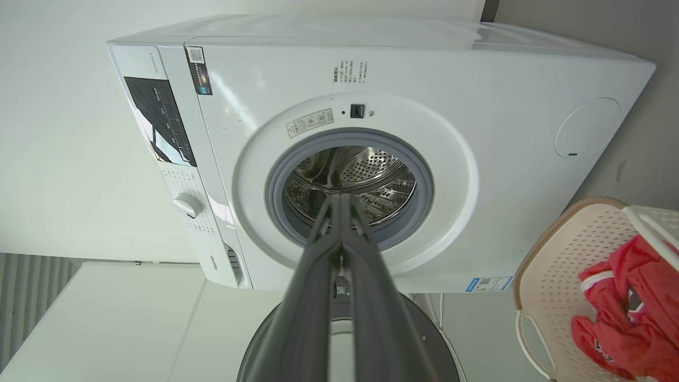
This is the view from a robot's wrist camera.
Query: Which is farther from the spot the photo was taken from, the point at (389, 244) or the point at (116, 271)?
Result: That would be the point at (116, 271).
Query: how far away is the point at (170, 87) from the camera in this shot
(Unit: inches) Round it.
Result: Close to 16 in.
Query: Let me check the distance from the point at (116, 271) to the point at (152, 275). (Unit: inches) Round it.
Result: Approximately 9 in.
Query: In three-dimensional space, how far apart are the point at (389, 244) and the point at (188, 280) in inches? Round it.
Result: Straight line: 50 in.
